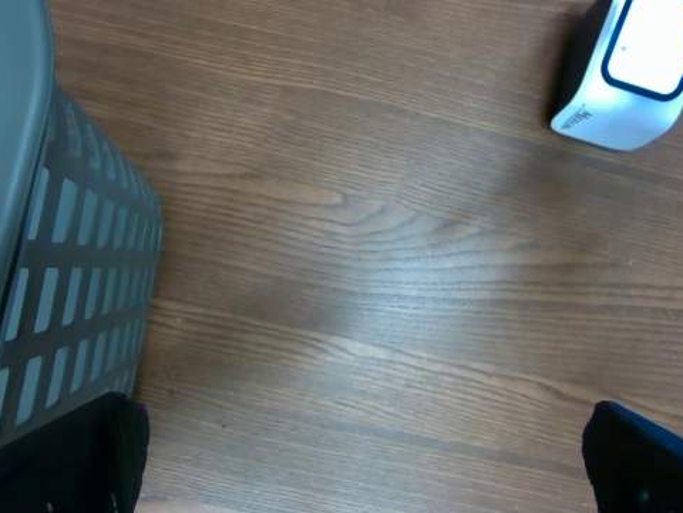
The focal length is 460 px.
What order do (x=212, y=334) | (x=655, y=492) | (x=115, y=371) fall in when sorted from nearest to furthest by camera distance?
(x=655, y=492), (x=115, y=371), (x=212, y=334)

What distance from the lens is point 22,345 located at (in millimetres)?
175

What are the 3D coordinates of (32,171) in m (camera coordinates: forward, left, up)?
(0.142, 0.093, 0.026)

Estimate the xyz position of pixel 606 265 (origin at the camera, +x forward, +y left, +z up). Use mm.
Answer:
(421, -249, -9)

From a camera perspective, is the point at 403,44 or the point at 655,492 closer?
the point at 655,492

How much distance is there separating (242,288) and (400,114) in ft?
0.684

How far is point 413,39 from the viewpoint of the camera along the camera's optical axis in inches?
16.51

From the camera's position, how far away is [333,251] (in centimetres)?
40.7

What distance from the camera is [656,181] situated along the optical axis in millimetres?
427

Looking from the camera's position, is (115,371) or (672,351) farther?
(672,351)

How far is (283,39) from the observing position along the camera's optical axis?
0.412 metres

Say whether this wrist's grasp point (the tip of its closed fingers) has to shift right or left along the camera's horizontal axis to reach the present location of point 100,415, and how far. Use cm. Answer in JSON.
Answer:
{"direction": "left", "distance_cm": 4.7}

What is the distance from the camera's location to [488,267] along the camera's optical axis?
0.414m

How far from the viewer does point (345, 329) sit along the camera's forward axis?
1.328ft

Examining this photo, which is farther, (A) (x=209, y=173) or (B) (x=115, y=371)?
(A) (x=209, y=173)

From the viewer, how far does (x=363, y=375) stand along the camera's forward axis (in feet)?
1.325

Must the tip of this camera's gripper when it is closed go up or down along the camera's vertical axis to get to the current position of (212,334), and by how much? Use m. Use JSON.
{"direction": "down", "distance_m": 0.032}

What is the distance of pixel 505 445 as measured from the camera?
0.409m

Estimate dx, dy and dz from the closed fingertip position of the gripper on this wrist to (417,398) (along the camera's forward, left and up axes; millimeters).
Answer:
(311, -65, -91)

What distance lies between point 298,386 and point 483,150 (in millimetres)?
269

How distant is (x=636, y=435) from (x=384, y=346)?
334mm

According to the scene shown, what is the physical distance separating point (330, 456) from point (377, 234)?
197 mm

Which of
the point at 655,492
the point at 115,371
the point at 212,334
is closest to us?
the point at 655,492

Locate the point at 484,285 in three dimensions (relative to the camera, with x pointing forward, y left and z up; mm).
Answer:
(413, -130, -26)

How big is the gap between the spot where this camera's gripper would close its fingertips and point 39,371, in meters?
0.160

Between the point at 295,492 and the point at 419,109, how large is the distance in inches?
13.95
